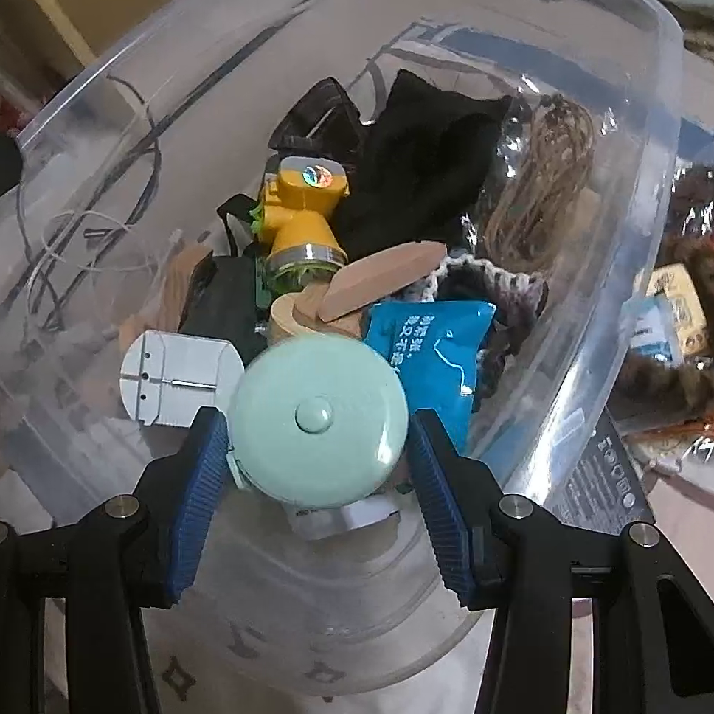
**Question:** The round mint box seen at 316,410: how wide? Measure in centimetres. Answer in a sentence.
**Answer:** The width of the round mint box seen at 316,410 is 4.7 centimetres.

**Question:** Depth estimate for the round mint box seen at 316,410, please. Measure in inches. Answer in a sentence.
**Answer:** The distance from the camera to the round mint box seen at 316,410 is 4.4 inches.

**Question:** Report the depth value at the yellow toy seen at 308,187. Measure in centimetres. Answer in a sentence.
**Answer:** The range from the camera to the yellow toy seen at 308,187 is 26.6 centimetres.

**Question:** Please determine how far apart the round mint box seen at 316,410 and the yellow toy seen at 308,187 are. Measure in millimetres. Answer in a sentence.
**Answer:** distance from the round mint box seen at 316,410 to the yellow toy seen at 308,187 is roughly 181 millimetres

